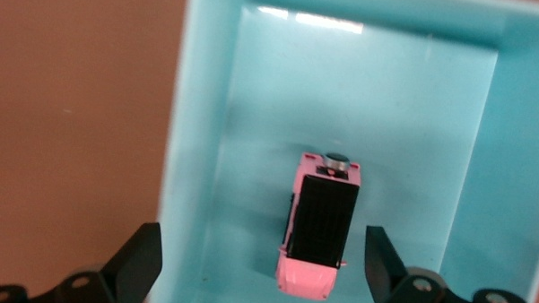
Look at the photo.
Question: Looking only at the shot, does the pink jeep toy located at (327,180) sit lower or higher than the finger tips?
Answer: Higher

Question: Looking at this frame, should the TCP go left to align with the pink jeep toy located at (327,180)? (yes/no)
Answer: No

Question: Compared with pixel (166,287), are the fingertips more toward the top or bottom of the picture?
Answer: Top

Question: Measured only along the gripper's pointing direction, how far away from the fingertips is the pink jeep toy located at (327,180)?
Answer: 10.0 centimeters

